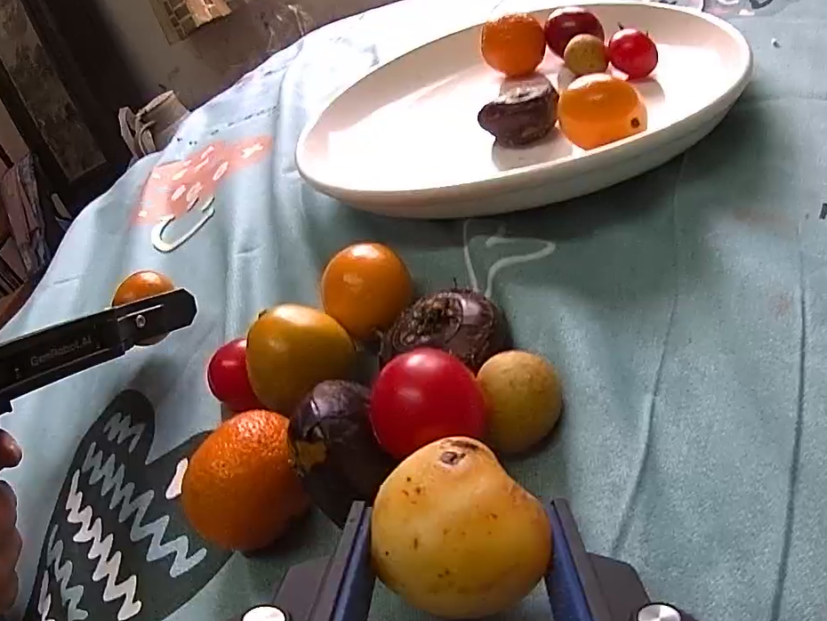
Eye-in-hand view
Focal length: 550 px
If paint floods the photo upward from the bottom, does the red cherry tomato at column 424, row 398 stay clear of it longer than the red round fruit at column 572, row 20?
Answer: No.
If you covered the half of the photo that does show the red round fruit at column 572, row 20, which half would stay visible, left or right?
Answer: Left.
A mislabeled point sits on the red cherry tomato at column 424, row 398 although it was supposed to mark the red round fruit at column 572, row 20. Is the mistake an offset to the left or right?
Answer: Left.
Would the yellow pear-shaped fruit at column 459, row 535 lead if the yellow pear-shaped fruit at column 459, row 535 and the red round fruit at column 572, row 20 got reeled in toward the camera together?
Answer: Yes.
